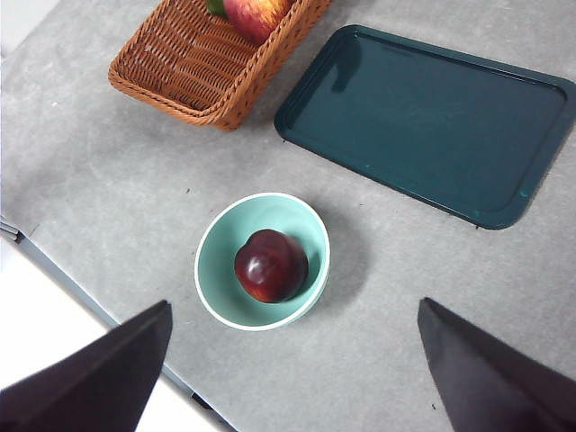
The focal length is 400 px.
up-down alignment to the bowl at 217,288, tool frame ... Down: 12.5 cm
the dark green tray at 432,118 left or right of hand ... Right
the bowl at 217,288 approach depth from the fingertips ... 21.7 cm
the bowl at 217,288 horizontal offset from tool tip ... Left: 7.2 cm
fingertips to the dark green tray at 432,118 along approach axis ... 30.5 cm
